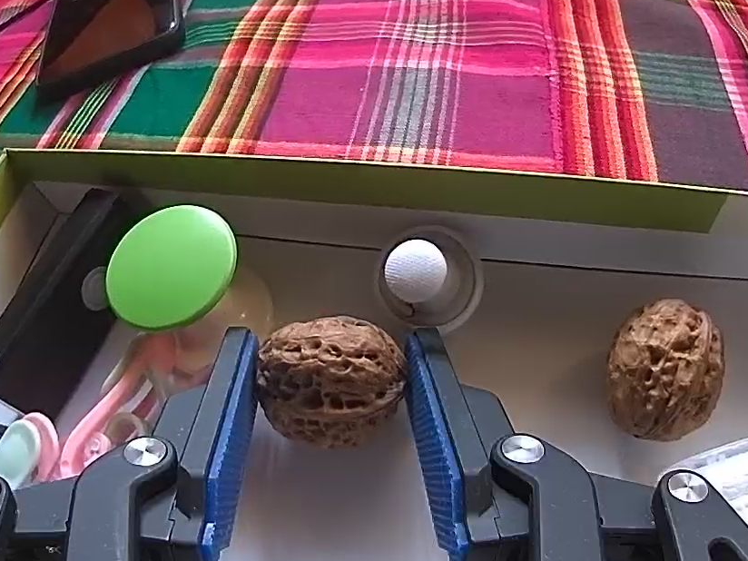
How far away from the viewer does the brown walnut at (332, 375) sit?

106 millimetres

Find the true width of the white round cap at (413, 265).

13 millimetres

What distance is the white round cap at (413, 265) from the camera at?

111 millimetres

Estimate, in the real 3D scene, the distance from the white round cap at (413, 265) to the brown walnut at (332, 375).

27 millimetres

